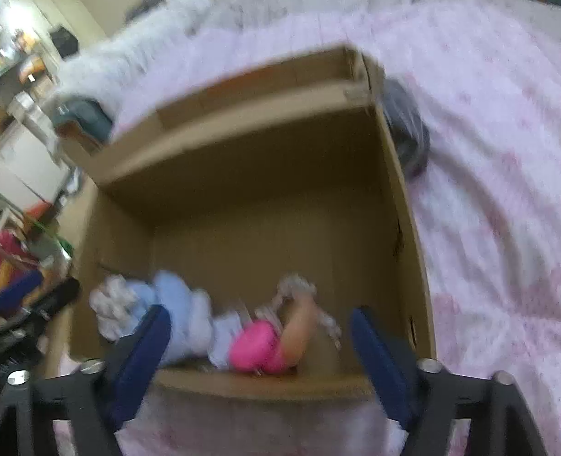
Question: distance camera the spot at pixel (212, 31)
In metres, please.
Answer: 0.701 m

Question: Which one is closer up, the spot at pixel (228, 385) or the spot at pixel (209, 333)?
Answer: the spot at pixel (228, 385)

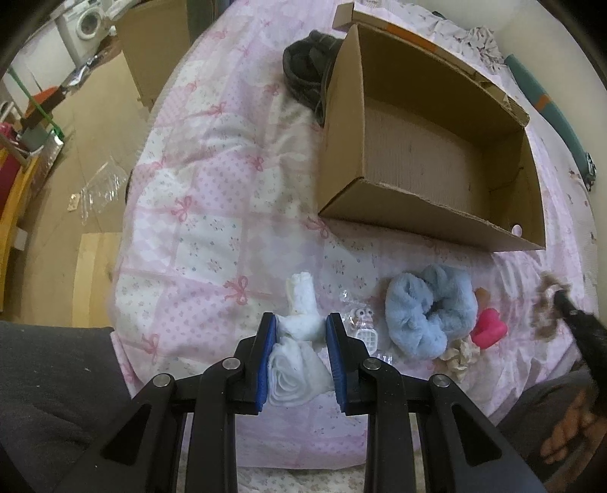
Question: distance camera the spot at pixel (291, 97)
In metres, please.
Answer: 0.250 m

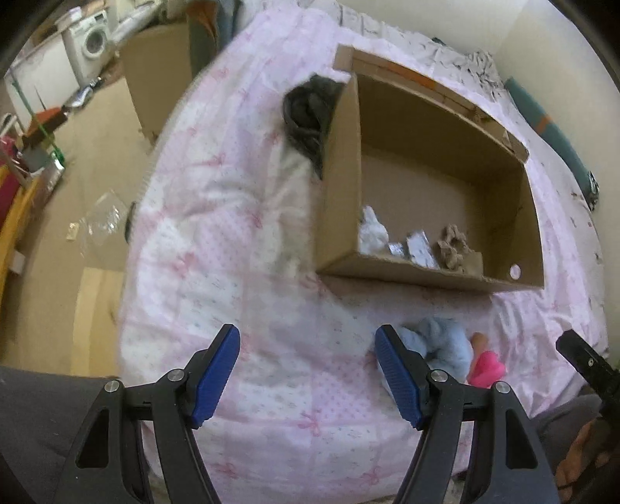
Question: distance camera the spot at pixel (140, 212)
In metres, please.
Answer: 0.241 m

